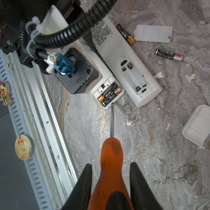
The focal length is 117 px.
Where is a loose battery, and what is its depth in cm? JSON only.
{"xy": [125, 33], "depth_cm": 20.8}
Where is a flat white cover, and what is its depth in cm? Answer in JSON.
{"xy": [153, 33], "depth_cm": 20.2}
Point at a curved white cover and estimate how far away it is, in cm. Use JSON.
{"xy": [201, 124], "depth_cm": 18.2}
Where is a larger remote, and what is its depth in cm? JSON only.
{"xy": [117, 54], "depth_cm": 20.3}
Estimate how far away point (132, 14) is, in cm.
21.3
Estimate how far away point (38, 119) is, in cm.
28.4
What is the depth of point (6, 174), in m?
0.314
